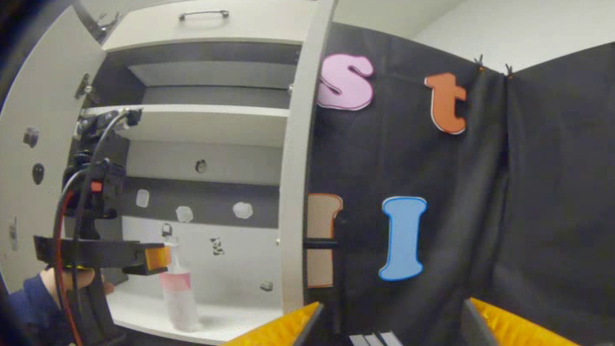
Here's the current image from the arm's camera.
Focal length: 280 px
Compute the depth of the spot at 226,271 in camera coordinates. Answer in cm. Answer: Around 70.6 cm.
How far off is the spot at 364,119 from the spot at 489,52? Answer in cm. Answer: roughly 99.4 cm
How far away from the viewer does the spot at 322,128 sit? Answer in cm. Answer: Depth: 91.5 cm.
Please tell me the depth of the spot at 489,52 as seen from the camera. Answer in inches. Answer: The depth is 45.0 in.
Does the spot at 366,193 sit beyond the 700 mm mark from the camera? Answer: yes
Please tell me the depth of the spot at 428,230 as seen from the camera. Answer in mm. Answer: It's roughly 879 mm from the lens.
